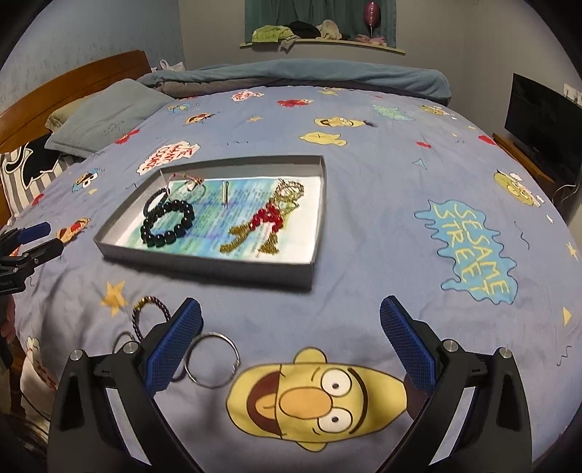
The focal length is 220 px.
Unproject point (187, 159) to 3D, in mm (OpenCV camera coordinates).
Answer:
(-214, -168, 420)

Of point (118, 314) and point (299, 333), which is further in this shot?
point (118, 314)

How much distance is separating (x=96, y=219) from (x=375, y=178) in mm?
506

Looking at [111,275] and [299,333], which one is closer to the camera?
[299,333]

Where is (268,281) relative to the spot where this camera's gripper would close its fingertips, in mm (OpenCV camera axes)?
(-18, 0, 60)

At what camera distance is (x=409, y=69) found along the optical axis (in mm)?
786

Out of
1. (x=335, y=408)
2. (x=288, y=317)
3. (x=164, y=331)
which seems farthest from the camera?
(x=288, y=317)

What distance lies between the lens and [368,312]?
162 mm

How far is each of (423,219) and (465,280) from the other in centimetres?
9.2

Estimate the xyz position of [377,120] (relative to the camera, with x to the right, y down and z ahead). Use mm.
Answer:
(242, -321, 514)

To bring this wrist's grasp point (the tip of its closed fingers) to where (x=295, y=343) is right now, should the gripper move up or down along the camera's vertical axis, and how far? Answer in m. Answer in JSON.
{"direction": "down", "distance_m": 0.043}

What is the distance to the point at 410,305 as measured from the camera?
0.549ft

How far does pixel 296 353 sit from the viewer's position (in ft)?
0.501

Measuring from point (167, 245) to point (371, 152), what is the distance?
0.368 meters

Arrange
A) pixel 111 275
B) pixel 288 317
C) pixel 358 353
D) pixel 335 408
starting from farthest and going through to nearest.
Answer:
pixel 111 275 > pixel 288 317 > pixel 358 353 > pixel 335 408

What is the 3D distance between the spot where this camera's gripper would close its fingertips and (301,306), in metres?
0.051

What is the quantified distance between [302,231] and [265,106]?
0.636m

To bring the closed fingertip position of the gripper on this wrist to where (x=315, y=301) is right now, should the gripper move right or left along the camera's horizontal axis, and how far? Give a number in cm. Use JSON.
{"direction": "right", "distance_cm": 2.1}

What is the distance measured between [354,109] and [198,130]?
0.479m

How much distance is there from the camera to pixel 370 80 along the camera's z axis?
2.779 feet

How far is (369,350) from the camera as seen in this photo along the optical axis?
0.146 meters

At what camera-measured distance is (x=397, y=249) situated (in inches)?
8.42

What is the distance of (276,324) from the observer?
16.9 centimetres

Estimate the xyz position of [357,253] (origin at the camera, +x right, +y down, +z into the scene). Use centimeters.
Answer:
(6.7, 1.5, 21.3)

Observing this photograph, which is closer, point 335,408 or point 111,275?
point 335,408

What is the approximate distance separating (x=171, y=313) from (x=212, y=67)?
1.617 m

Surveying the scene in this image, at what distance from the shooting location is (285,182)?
31.0 centimetres
